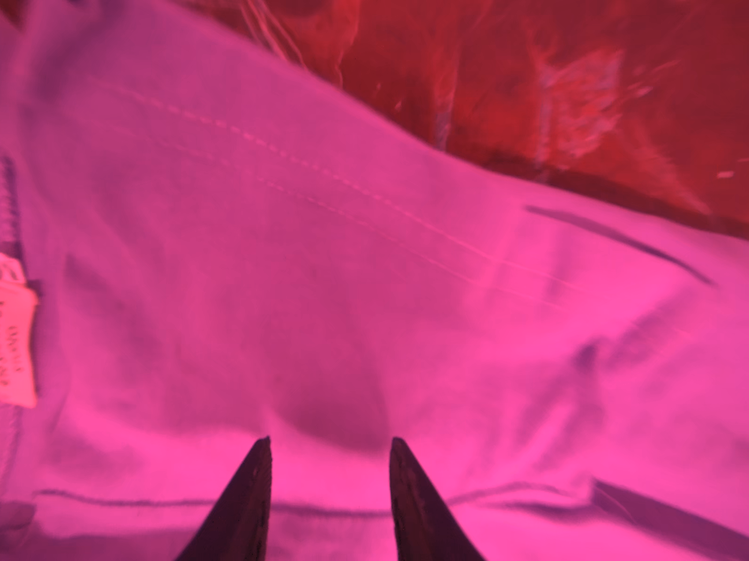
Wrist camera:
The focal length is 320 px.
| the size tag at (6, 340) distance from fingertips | 11 centimeters |
